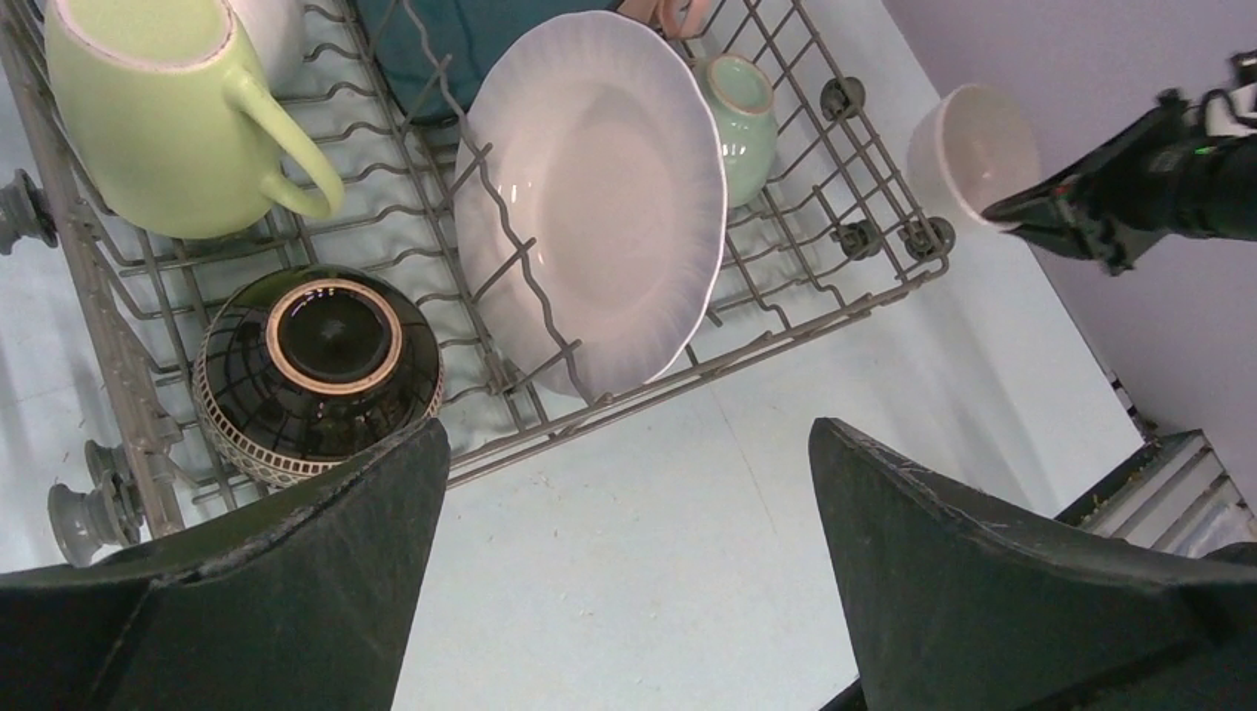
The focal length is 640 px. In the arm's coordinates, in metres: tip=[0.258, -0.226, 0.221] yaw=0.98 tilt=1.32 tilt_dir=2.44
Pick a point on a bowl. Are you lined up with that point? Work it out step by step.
Bowl: pixel (316, 369)
Where the gripper would land if lowered vertically: (465, 544)
Offset right in the picture ≈ -0.079 m
Offset up in the picture ≈ 0.057 m
Picture right, in the arm's axes = (cos(yaw), sin(yaw)) = (cos(0.98), sin(0.98)) = (0.557, 0.830)
Picture up, in the arm's axes = (-sin(yaw), cos(yaw)) = (-0.830, 0.557)
Move = offset right × picture right + offset up × picture up = -0.079 × (0.557, 0.830) + 0.057 × (-0.830, 0.557) = (-0.091, -0.034) m
New position = tip + move = (0.258, -0.226) + (-0.091, -0.034) = (0.167, -0.260) m
Length of the move = √((-0.091)² + (-0.034)²) = 0.097 m
Lined up (within 0.02 m)? 0.097 ≥ 0.02, so no
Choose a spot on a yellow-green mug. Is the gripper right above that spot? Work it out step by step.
Yellow-green mug: pixel (181, 129)
Where the gripper would land if lowered vertically: (465, 544)
Offset right in the picture ≈ -0.144 m
Offset up in the picture ≈ 0.142 m
Picture right, in the arm's axes = (cos(yaw), sin(yaw)) = (cos(0.98), sin(0.98)) = (0.557, 0.830)
Picture up, in the arm's axes = (-sin(yaw), cos(yaw)) = (-0.830, 0.557)
Move = offset right × picture right + offset up × picture up = -0.144 × (0.557, 0.830) + 0.142 × (-0.830, 0.557) = (-0.198, -0.040) m
New position = tip + move = (0.258, -0.226) + (-0.198, -0.040) = (0.060, -0.266) m
Length of the move = √((-0.198)² + (-0.040)²) = 0.202 m
Lined up (within 0.02 m)? 0.202 ≥ 0.02, so no
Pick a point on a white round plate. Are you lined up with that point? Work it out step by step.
White round plate: pixel (590, 114)
Where the gripper would land if lowered vertically: (465, 544)
Offset right in the picture ≈ 0.020 m
Offset up in the picture ≈ 0.189 m
Picture right, in the arm's axes = (cos(yaw), sin(yaw)) = (cos(0.98), sin(0.98)) = (0.557, 0.830)
Picture up, in the arm's axes = (-sin(yaw), cos(yaw)) = (-0.830, 0.557)
Move = offset right × picture right + offset up × picture up = 0.020 × (0.557, 0.830) + 0.189 × (-0.830, 0.557) = (-0.146, 0.122) m
New position = tip + move = (0.258, -0.226) + (-0.146, 0.122) = (0.112, -0.104) m
Length of the move = √((-0.146)² + 0.122²) = 0.190 m
Lined up (within 0.02 m)? 0.190 ≥ 0.02, so no
